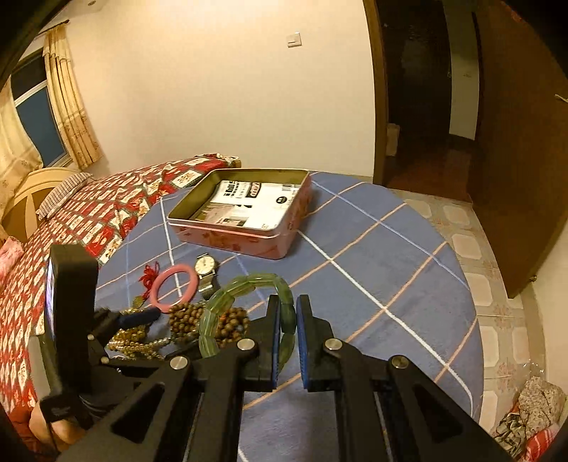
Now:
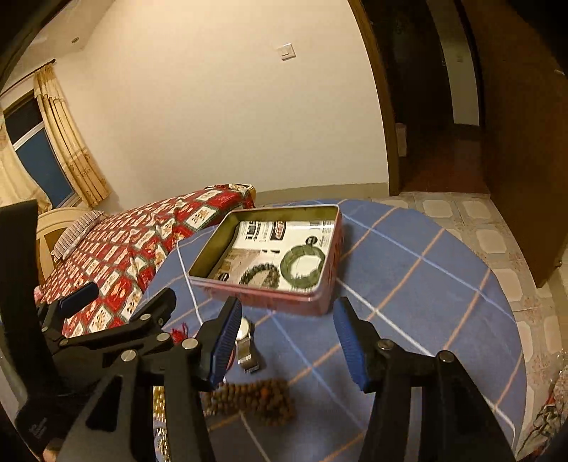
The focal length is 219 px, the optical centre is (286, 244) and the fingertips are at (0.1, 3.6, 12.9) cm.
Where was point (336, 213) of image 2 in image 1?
[304, 176]
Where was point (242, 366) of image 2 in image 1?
[202, 295]
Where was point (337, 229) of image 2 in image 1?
[304, 189]
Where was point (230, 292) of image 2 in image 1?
[202, 231]
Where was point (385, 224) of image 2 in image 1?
[351, 193]
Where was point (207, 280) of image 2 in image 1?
[184, 221]
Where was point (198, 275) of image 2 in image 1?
[176, 218]
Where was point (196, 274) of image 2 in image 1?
[174, 217]
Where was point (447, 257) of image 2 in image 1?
[404, 225]
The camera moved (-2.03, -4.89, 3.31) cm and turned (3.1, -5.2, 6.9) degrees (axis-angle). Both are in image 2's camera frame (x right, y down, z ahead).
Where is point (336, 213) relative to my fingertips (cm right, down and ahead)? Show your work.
Same point in image 1: (304, 176)
Lens distortion: too large to triangulate
Depth ≈ 31.0 cm
Right of the camera ≈ 7.2 cm
Down from the camera ≈ -4.5 cm
From the fingertips = (right, down, depth) - fingertips = (7.2, -4.5, 31.0) - (0.1, 3.6, 12.9) = (7.1, -8.1, 18.1) cm
If I closed now, would that point be between the fingertips? no
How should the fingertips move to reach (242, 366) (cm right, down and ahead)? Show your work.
Same point in image 1: (202, 295)
Lens distortion: too large to triangulate
Depth ≈ 20.0 cm
Right of the camera ≈ -4.6 cm
Down from the camera ≈ 12.7 cm
From the fingertips = (right, down, depth) - fingertips = (-4.6, 12.7, 20.0) - (0.1, 3.6, 12.9) = (-4.7, 9.1, 7.1) cm
If I closed now, would that point be between the fingertips? no
